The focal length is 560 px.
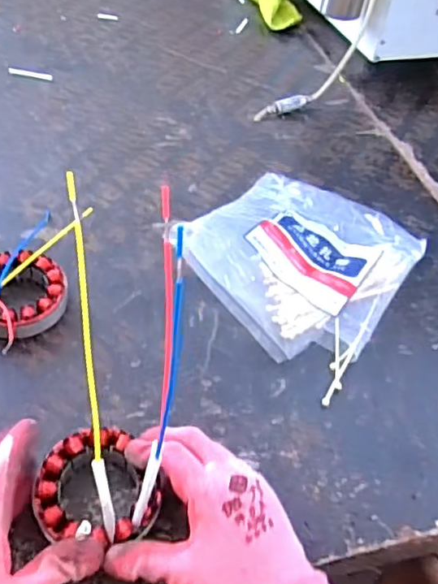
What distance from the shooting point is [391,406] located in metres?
0.506

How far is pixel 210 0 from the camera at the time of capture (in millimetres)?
1038

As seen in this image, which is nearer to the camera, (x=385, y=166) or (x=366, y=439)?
(x=366, y=439)

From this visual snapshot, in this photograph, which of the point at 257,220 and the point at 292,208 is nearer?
the point at 257,220

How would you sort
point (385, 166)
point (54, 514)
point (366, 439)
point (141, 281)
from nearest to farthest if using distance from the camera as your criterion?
point (54, 514) < point (366, 439) < point (141, 281) < point (385, 166)

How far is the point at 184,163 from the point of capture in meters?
0.699

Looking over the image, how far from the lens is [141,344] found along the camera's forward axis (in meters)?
0.513

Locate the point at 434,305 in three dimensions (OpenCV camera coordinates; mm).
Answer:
(220, 13, 596)

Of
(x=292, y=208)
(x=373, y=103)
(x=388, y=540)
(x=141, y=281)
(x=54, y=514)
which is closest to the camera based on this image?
(x=54, y=514)

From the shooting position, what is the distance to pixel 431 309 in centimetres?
59.2

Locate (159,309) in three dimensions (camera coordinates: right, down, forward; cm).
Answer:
(-5.8, 1.6, 54.1)

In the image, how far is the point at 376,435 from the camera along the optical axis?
1.593ft

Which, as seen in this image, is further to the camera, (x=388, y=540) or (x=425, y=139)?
(x=425, y=139)

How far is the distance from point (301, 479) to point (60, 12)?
87.4 cm

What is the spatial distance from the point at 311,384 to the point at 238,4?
0.825 m

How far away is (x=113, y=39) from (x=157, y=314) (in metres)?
0.580

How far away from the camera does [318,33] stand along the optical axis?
99.4 centimetres

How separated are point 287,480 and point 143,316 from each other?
0.632 ft

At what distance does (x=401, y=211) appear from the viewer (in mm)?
690

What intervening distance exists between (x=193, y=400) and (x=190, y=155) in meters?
0.352

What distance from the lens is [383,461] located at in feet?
1.541

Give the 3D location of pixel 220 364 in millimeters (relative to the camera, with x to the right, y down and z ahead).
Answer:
(1, 64, 513)

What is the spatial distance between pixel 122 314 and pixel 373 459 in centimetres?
24.9
